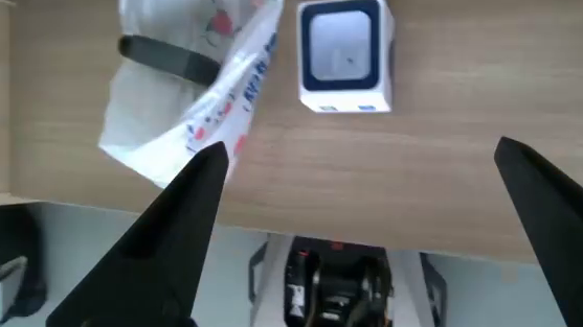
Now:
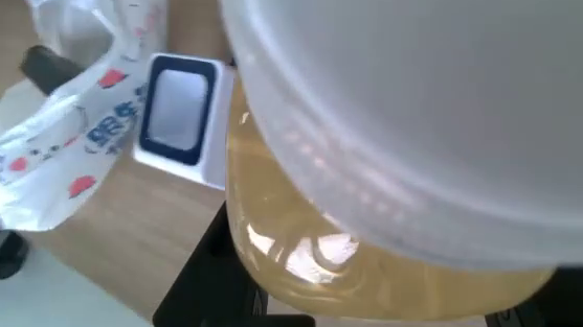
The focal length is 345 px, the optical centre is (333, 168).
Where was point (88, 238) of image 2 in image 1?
[244, 192]
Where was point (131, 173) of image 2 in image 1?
[270, 125]
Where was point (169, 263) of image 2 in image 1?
[341, 185]
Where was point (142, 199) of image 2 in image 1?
[291, 143]
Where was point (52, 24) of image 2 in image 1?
[143, 6]
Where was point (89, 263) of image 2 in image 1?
[255, 211]
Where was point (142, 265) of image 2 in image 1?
[314, 195]
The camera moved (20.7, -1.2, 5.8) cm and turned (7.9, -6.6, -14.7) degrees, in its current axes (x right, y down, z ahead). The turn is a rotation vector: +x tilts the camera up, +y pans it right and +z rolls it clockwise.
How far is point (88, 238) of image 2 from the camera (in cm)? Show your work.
Same point in image 1: (244, 192)
Lens distortion: small
Without the rotation = (244, 192) rotated by (-7.9, 6.6, 14.7) degrees = (275, 221)
Shift in x = 275 − 88 = 187 px
Pixels from centre = 275 − 333 = -58 px
Depth = (focal length × move right − pixels from centre × move ahead) / shift = (345 × 20.7 − (-58) × 5.8) / 187 = (7141.5 − (-336.4)) / 187 = 7477.9 / 187 = 40.0 cm
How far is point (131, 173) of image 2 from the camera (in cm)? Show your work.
Same point in image 1: (270, 125)
Lens distortion: small
Without the rotation = (270, 125) rotated by (-7.9, 6.6, 14.7) degrees = (317, 163)
Shift in x = 317 − 131 = 186 px
Pixels from centre = 317 − 333 = -16 px
Depth = (focal length × move right − pixels from centre × move ahead) / shift = (345 × 20.7 − (-16) × 5.8) / 186 = (7141.5 − (-92.8)) / 186 = 7234.3 / 186 = 38.9 cm
